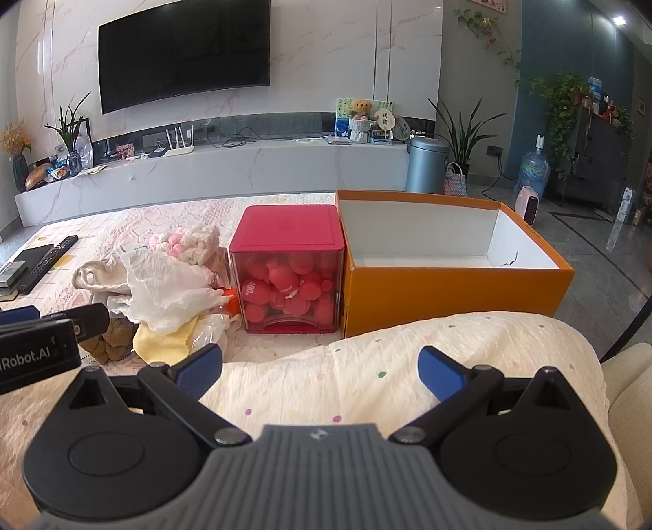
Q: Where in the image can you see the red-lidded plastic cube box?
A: 250,290
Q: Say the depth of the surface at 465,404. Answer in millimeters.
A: 64 mm, roughly.
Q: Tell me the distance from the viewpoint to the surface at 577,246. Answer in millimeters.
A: It's about 1498 mm away.
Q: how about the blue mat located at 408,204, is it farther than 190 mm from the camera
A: This photo doesn't show any blue mat.
